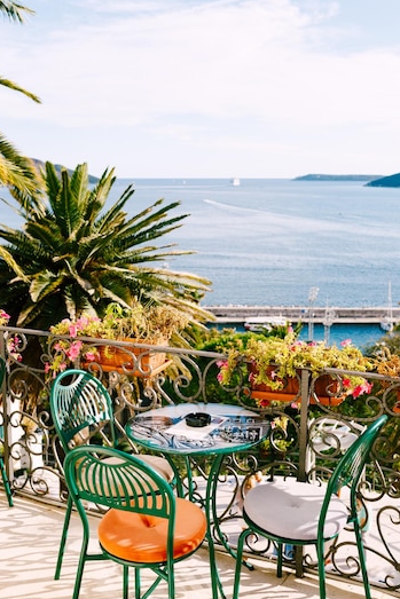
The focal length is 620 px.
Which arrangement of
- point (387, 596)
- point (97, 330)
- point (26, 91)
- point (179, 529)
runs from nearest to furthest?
point (179, 529) → point (387, 596) → point (97, 330) → point (26, 91)

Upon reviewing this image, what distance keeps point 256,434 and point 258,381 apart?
1.22ft

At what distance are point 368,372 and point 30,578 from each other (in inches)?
78.7

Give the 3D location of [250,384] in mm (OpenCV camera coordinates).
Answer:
(273, 459, 3350)

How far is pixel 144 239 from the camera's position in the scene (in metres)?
12.3

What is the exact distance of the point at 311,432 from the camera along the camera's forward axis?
3248 mm

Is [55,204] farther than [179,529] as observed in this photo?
Yes

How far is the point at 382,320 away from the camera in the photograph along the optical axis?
66.9 metres

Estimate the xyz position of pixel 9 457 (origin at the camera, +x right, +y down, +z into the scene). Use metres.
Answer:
(-1.26, 1.05, 4.13)

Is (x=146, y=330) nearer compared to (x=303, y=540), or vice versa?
(x=303, y=540)

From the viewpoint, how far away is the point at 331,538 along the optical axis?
2.61 metres

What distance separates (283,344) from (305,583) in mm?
1238

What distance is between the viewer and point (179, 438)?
295cm

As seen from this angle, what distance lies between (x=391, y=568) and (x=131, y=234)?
7.45 meters

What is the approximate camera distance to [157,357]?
13.0 ft

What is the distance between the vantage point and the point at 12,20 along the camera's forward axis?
9246 millimetres

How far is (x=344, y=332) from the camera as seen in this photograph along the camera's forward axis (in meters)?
68.9

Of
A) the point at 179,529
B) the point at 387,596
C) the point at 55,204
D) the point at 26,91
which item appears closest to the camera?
the point at 179,529

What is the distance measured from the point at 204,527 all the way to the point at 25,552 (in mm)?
1308

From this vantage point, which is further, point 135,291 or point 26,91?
point 135,291

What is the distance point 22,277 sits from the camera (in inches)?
405

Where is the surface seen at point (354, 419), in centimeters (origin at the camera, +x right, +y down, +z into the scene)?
(80, 62, 318)

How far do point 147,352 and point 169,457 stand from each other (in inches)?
29.2
